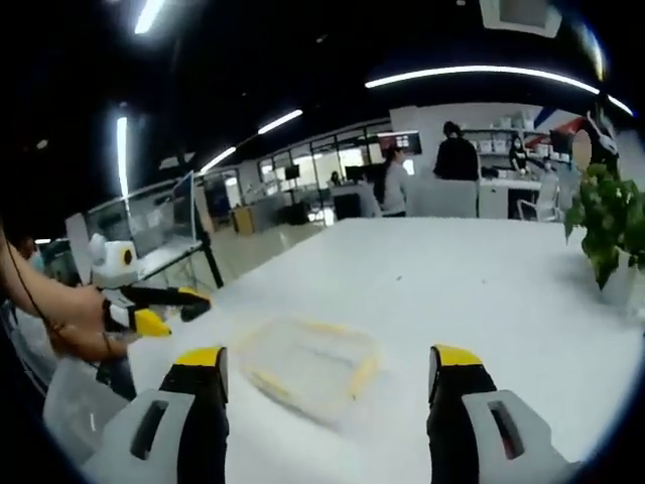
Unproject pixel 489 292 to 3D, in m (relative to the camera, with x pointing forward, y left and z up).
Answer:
(0.347, -0.344, -0.093)

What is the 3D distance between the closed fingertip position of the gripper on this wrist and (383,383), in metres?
0.183

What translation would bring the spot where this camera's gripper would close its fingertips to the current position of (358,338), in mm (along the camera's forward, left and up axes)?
(212, -44, -97)

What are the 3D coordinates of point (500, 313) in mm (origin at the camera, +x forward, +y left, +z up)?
(284, -322, -119)

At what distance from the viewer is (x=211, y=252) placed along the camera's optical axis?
816 millimetres

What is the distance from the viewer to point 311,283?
22.19 inches

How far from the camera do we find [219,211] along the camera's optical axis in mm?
5344

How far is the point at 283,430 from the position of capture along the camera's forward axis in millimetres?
192

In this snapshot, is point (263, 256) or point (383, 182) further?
point (263, 256)

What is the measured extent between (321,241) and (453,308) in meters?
0.626

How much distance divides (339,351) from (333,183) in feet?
18.474

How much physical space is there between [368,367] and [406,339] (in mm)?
82

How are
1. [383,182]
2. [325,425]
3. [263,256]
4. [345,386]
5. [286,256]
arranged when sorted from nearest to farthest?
[325,425]
[345,386]
[286,256]
[383,182]
[263,256]

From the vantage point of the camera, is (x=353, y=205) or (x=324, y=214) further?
(x=324, y=214)

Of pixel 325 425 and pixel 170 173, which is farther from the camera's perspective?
pixel 170 173

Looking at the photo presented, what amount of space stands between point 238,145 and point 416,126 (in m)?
4.841

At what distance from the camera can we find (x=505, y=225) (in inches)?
26.04

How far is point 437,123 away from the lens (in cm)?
419.6

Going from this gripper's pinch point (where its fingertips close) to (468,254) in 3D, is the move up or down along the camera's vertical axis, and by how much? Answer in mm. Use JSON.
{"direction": "up", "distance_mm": 38}

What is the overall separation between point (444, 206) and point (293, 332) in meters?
1.196

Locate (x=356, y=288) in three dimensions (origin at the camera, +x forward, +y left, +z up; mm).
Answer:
(497, -72, -95)

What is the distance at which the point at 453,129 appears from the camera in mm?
1895

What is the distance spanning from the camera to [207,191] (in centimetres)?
505.9

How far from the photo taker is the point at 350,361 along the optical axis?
11.58 inches

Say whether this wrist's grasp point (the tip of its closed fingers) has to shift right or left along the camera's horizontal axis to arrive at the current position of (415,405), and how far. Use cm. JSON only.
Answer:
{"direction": "right", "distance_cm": 9.9}

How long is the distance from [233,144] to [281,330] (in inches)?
237.92

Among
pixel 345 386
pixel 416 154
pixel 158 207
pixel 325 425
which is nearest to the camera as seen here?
pixel 325 425
